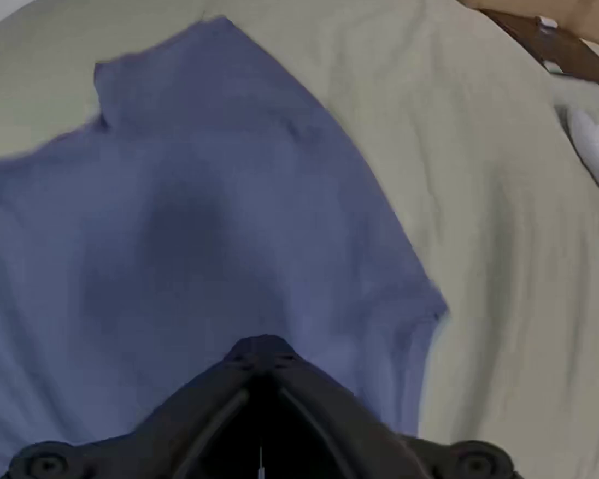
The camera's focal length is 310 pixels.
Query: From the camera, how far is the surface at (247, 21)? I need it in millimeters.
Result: Measured from the camera, the surface at (247, 21) is 290 mm away.
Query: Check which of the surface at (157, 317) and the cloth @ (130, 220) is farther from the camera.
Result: Of the surface at (157, 317) and the cloth @ (130, 220), the one with the larger depth is the cloth @ (130, 220).
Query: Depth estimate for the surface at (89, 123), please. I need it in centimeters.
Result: Along the camera's viewing axis, the surface at (89, 123) is 22.1 cm out.
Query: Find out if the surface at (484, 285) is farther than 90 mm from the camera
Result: Yep
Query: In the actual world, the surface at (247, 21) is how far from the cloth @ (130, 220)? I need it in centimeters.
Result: Straight-line distance, the surface at (247, 21) to the cloth @ (130, 220): 26.4 cm.
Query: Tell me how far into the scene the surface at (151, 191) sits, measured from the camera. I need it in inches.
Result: The surface at (151, 191) appears at a camera distance of 7.7 in.
